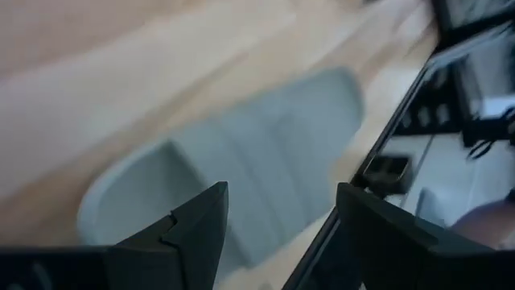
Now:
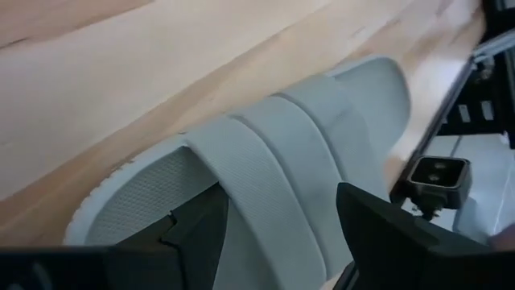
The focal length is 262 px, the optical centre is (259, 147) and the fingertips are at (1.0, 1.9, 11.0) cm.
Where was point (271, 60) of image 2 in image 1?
[244, 69]
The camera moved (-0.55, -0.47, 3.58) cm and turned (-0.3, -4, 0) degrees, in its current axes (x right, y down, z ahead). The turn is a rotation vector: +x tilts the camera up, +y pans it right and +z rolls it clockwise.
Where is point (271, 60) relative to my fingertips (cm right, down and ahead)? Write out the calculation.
In image 1: (244, 69)
Lens distortion: small, but there's too little parallax to triangulate reliably
Estimated depth ≈ 17.1 cm
Right of the camera = (x − centre x) × depth ÷ focal length = (271 − 259) × 17.1 ÷ 262 = 0.8 cm
Down from the camera = (y − centre y) × depth ÷ focal length = (60 − 147) × 17.1 ÷ 262 = -5.7 cm
From the fingertips = (right, down, depth) − fingertips = (0.8, -5.7, 17.1) − (1.0, 1.9, 11.0) = (-0.2, -7.6, 6.1) cm
Between the fingers? no
